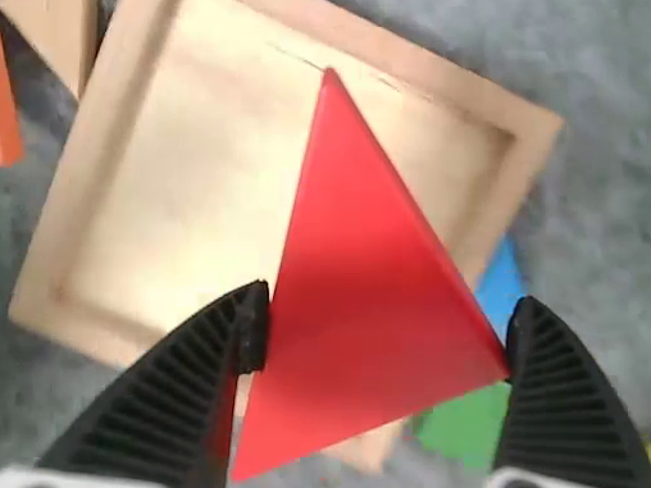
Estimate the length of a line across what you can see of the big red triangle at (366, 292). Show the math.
Physical size: about 4.0 cm
Endpoints: (278, 273), (486, 319)
Apparent size = sqrt((486 - 278)^2 + (319 - 273)^2) = 213 px
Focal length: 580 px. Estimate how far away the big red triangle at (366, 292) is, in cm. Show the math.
Distance from the camera = focal length * physical size / apparent size = 580 * 4.0 / 213 = 10.9 cm
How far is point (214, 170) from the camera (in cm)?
17.2
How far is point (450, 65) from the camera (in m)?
0.158
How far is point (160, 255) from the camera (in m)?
0.177
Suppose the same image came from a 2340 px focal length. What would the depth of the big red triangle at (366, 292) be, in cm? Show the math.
Distance from the camera = focal length * physical size / apparent size = 2340 * 4.0 / 213 = 43.9 cm
